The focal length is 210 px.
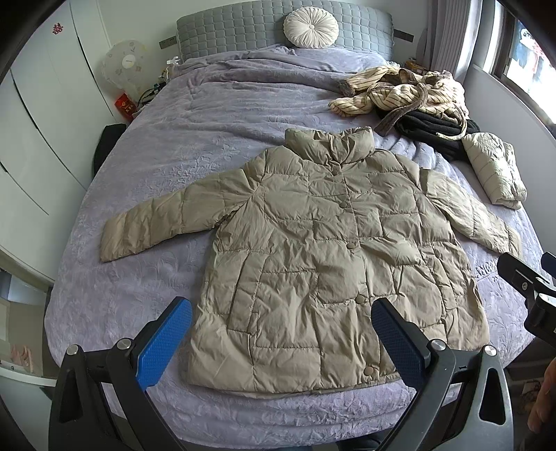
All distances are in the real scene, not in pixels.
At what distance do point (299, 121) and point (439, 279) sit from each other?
2.057ft

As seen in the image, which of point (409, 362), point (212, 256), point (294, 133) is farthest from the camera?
point (294, 133)

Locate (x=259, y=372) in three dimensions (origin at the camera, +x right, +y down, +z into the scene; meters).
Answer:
(-0.031, 0.195, 0.262)

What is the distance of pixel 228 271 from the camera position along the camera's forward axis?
365 millimetres

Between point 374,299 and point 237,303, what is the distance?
230 mm

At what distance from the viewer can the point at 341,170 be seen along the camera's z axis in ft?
1.629

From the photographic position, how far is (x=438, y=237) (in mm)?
374

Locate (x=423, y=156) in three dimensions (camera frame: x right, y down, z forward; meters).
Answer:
(0.437, -0.245, 0.517)

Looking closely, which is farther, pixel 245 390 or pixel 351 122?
pixel 351 122

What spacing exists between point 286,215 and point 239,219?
0.096 meters

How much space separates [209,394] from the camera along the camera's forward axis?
25.9 centimetres

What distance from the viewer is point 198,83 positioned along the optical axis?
959 mm

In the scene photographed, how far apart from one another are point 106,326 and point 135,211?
310mm

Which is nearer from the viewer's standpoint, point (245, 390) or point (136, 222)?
point (245, 390)

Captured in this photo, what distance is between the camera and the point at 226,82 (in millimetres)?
925

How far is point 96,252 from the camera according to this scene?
17.44 inches

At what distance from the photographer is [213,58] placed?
3.203ft
